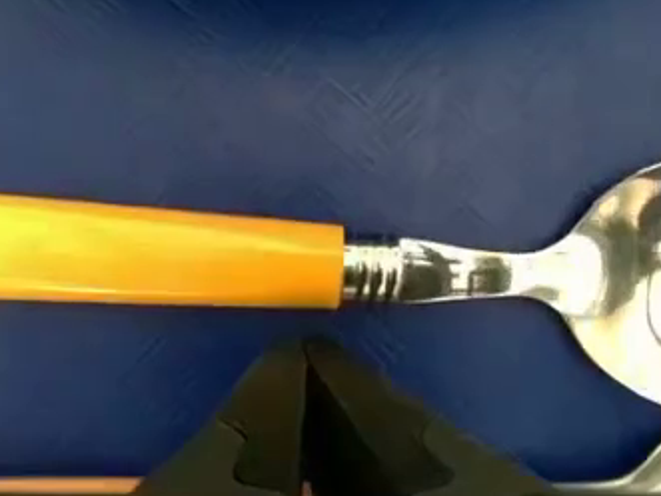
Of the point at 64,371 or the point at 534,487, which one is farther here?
the point at 64,371

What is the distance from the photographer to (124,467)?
0.106m

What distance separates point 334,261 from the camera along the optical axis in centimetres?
10.3

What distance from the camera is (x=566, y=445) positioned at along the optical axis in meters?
0.112

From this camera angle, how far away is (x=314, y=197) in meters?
0.107

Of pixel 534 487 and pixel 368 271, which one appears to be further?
pixel 368 271

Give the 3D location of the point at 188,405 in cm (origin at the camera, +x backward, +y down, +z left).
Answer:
(-10.7, 2.6, 2.4)

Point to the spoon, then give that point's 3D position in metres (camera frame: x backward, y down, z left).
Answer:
(272, 259), at (-0.101, 0.002, 0.009)

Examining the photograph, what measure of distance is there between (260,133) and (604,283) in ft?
0.195

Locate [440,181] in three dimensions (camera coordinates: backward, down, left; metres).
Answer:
(-0.109, -0.011, -0.017)

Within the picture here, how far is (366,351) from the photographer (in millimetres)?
108

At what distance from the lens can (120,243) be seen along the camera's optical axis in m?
0.098

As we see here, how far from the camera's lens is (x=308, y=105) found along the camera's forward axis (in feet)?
0.348

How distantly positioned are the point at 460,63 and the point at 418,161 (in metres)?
0.017

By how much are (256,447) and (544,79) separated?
3.04 inches

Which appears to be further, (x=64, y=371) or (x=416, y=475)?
(x=64, y=371)

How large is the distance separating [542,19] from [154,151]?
0.218 feet

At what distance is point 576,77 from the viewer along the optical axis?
0.111m
